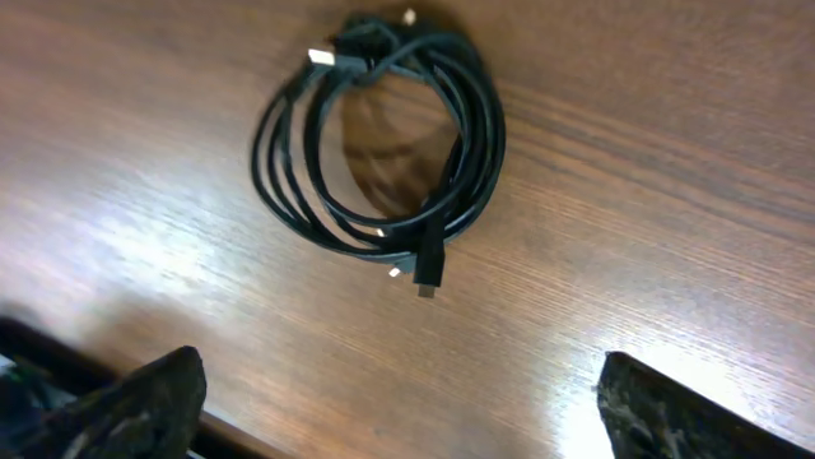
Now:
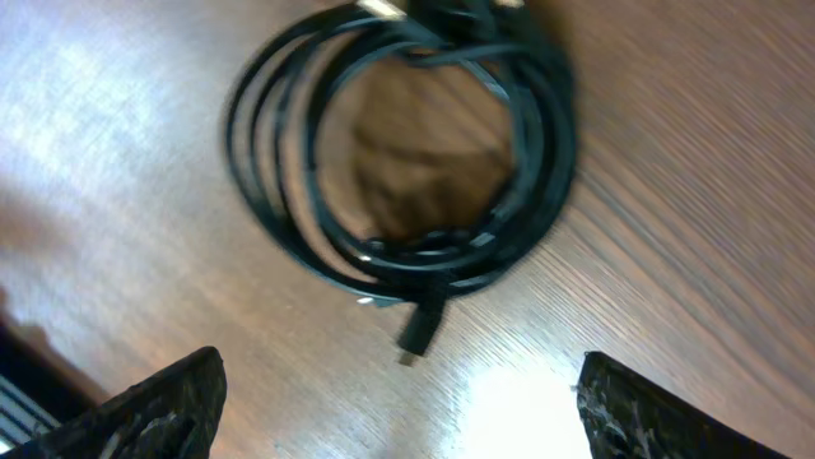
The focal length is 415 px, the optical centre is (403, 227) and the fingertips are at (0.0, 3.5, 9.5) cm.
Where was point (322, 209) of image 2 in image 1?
[329, 204]
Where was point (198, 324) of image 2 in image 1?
[286, 344]
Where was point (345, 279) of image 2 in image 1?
[364, 251]
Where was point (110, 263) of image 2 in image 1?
[213, 320]
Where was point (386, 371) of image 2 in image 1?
[436, 332]
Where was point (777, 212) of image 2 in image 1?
[676, 79]
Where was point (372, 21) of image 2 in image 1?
[325, 71]
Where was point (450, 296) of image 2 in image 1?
[446, 238]
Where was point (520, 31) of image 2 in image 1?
[416, 32]
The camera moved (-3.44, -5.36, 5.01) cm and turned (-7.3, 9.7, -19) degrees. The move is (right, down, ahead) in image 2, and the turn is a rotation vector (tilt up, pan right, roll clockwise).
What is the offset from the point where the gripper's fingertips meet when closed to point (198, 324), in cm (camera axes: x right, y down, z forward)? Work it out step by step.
Same point in image 1: (286, 344)
Lens distortion: small
With the camera's turn undone = (286, 344) rotated by (7.3, -9.7, 19) degrees = (185, 238)
Disparity in y = 238 - 324 = -86 px
Pixels from centre = 238 - 227 = 11 px
Depth = (focal length * move down - pixels from centre * move ahead) / disparity = (415 * (-5.36) - 11 * 5.01) / (-86) = (-2224.4 - 55.11) / (-86) = -2279.51 / (-86) = 26.5 cm
Right of the camera ~ -13.3 cm
Down from the camera ~ 6.2 cm
From the fingertips = (right, down, depth) - fingertips = (-13.3, 6.2, 26.5) - (0.0, 3.5, 9.5) = (-13.3, 2.7, 17.0) cm
If I closed now, would that point be between the fingertips? no
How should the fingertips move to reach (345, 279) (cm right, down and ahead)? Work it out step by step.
Same point in image 1: (364, 251)
Lens distortion: small
With the camera's turn undone = (364, 251) rotated by (7.3, -9.7, 19) degrees = (295, 172)
Disparity in y = 172 - 279 = -107 px
Pixels from centre = 172 - 227 = -55 px
Depth = (focal length * move down - pixels from centre * move ahead) / disparity = (415 * (-5.36) - (-55) * 5.01) / (-107) = (-2224.4 - (-275.55)) / (-107) = -1948.85 / (-107) = 18.2 cm
Right of the camera = (x - centre x) * depth / focal length = (345 - 403) * 18.2 / 415 = -2.5 cm
Down from the camera = (y - centre y) * depth / focal length = (279 - 227) * 18.2 / 415 = 2.3 cm
From the fingertips = (right, down, depth) - fingertips = (-2.5, 2.3, 18.2) - (0.0, 3.5, 9.5) = (-2.5, -1.2, 8.7) cm
If I closed now, would that point be between the fingertips? no
